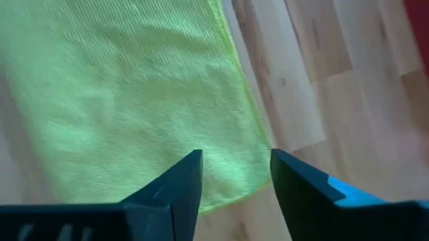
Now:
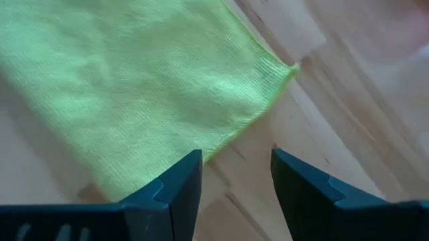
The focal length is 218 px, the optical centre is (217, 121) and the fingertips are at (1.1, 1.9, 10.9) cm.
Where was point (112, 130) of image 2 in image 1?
[96, 169]
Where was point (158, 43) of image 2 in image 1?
[168, 96]
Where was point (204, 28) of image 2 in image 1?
[217, 97]
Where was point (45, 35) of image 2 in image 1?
[67, 57]
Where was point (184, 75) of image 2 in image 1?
[182, 137]
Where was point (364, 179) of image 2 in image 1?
out of view
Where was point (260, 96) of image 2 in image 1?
[246, 181]
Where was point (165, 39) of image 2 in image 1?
[176, 94]
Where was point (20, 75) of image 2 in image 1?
[27, 92]
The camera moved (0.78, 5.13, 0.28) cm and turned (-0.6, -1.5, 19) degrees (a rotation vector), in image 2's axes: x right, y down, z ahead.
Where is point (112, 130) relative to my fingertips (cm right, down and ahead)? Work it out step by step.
Same point in image 1: (96, 169)
Lens distortion: small
Without the rotation = (96, 169) rotated by (0.6, 1.5, -19) degrees = (125, 201)
Parallax in y = 201 - 130 = 71 px
Pixels from centre = 201 - 121 = 80 px
Depth = (focal length * move down - pixels from centre * move ahead) / parallax = (218 * 5.13 - 80 * 0.28) / 71 = (1118.34 - 22.4) / 71 = 1095.94 / 71 = 15.4 cm
Right of the camera = (x - centre x) * depth / focal length = (112 - 217) * 15.4 / 218 = -7.4 cm
Down from the camera = (y - centre y) * depth / focal length = (130 - 121) * 15.4 / 218 = 0.6 cm
Offset = (right, down, depth) - fingertips = (-7.4, 0.6, 15.4) - (1.1, 1.9, 10.9) = (-8.5, -1.3, 4.5) cm
Between the fingers? no
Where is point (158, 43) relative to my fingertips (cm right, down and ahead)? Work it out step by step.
Same point in image 1: (168, 96)
Lens distortion: small
Without the rotation = (168, 96) rotated by (0.6, 1.5, -19) degrees = (168, 110)
Parallax in y = 110 - 43 = 67 px
Pixels from centre = 110 - 121 = -11 px
Depth = (focal length * move down - pixels from centre * move ahead) / parallax = (218 * 5.13 - (-11) * 0.28) / 67 = (1118.34 - (-3.08)) / 67 = 1121.42 / 67 = 16.7 cm
Right of the camera = (x - centre x) * depth / focal length = (158 - 217) * 16.7 / 218 = -4.5 cm
Down from the camera = (y - centre y) * depth / focal length = (43 - 121) * 16.7 / 218 = -6.0 cm
Offset = (right, down, depth) - fingertips = (-4.5, -6.0, 16.7) - (1.1, 1.9, 10.9) = (-5.6, -7.9, 5.8) cm
Between the fingers? no
